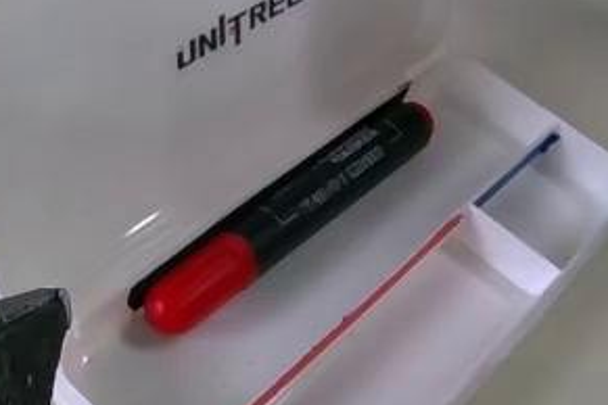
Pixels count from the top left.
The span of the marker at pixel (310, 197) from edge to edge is 1.9 centimeters.
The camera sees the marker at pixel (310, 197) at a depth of 24.6 centimeters.
